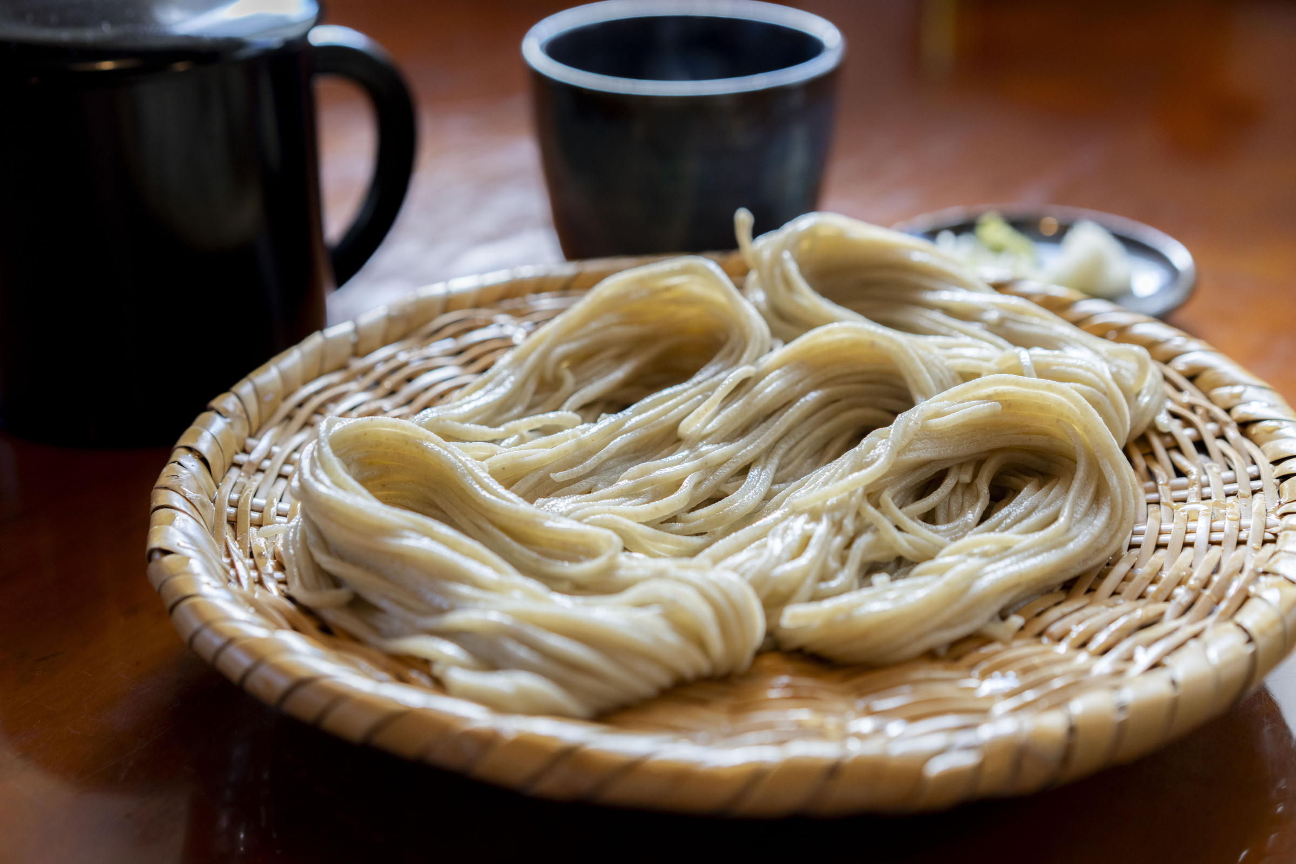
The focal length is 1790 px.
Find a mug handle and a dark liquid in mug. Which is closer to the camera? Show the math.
Mug handle: pixel (390, 136), depth ~ 42.5 cm
Dark liquid in mug: pixel (682, 47), depth ~ 47.7 cm
Comparison: 42.5 < 47.7
Answer: mug handle
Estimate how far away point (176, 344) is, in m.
0.380
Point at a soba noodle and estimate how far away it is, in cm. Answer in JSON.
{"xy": [730, 479], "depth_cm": 34.6}
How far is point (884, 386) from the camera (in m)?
0.358
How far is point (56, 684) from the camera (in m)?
0.328
